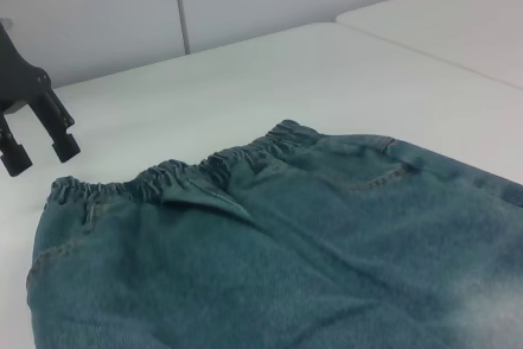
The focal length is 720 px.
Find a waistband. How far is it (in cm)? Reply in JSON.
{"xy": [151, 184], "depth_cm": 59.9}
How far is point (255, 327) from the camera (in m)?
0.426
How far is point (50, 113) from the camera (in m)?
0.577
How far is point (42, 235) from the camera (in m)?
0.556
